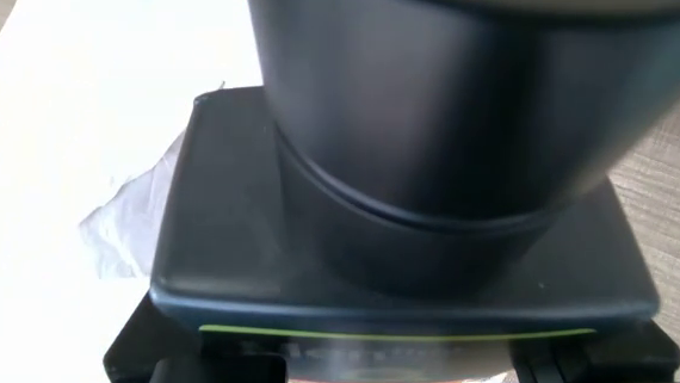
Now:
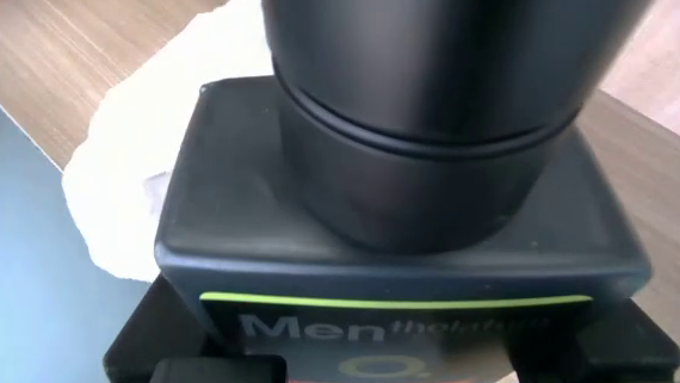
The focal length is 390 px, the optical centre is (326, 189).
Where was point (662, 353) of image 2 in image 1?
on the gripper
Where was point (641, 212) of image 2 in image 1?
out of view
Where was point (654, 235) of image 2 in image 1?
out of view
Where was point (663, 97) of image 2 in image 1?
out of view
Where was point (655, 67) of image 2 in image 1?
out of view
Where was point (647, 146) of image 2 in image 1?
out of view
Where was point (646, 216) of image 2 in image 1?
out of view
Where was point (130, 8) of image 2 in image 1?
out of view
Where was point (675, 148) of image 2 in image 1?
out of view
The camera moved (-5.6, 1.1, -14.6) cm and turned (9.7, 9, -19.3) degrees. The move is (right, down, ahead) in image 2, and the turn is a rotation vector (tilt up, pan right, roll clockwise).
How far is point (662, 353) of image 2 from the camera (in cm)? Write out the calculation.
Same point in image 1: it moves with the camera, so can't triangulate
Depth by eye: about 6.8 cm
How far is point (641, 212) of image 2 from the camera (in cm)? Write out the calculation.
Same point in image 1: out of view, so can't triangulate
Depth by eye: about 42.7 cm
